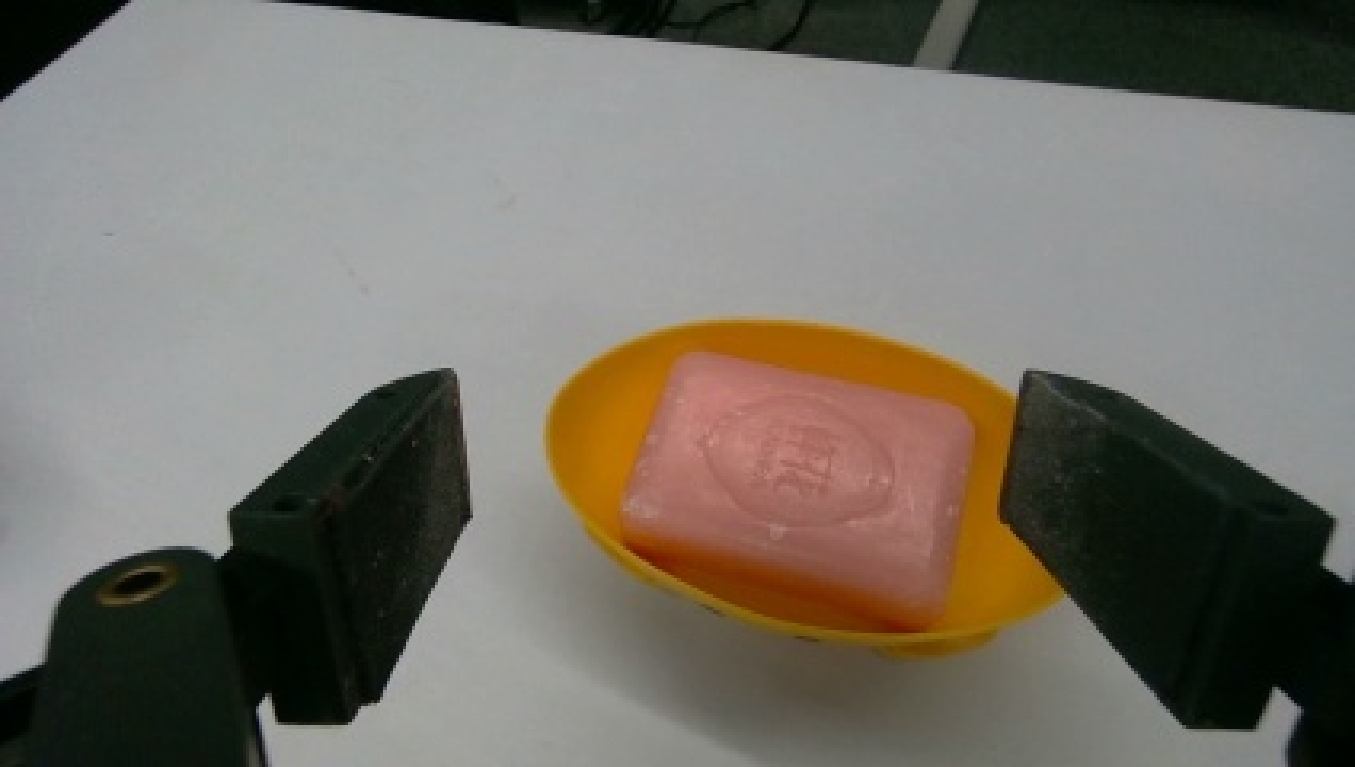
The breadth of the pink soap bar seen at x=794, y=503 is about 2.9 inches.
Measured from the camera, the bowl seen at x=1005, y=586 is 5.9 inches away.
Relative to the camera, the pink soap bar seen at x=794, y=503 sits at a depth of 6.2 inches.
